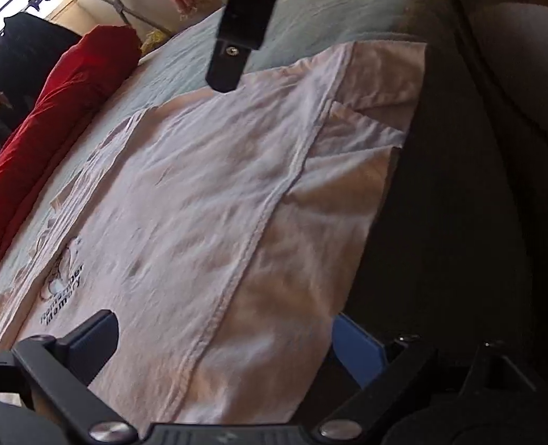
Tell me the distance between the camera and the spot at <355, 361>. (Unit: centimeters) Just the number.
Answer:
11.9
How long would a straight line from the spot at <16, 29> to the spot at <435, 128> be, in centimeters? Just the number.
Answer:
215.0
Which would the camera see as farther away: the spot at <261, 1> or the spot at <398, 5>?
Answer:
spot at <398, 5>
